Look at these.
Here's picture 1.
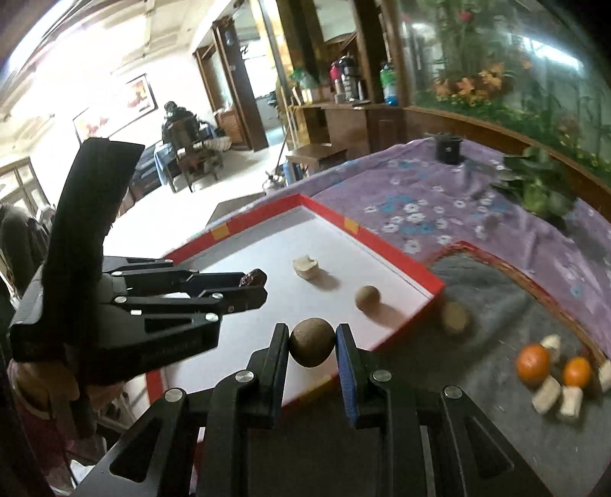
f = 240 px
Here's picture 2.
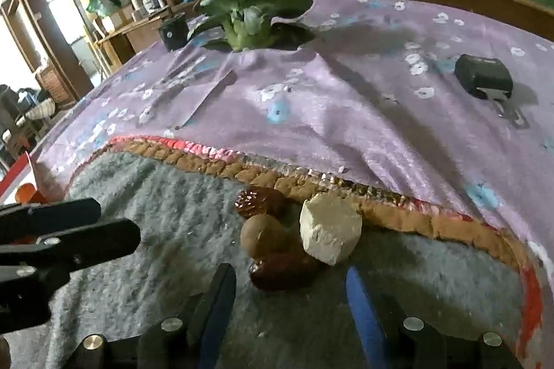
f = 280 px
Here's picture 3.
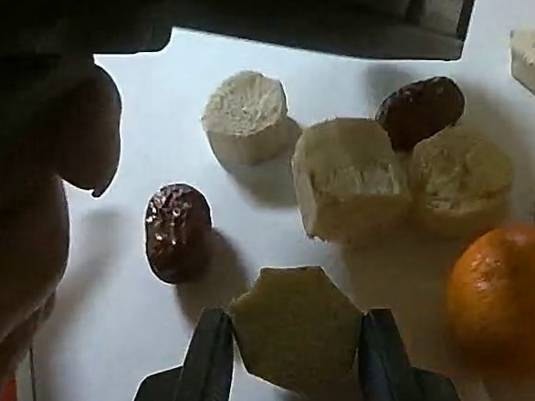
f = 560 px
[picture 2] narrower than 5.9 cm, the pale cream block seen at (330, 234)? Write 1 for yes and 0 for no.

1

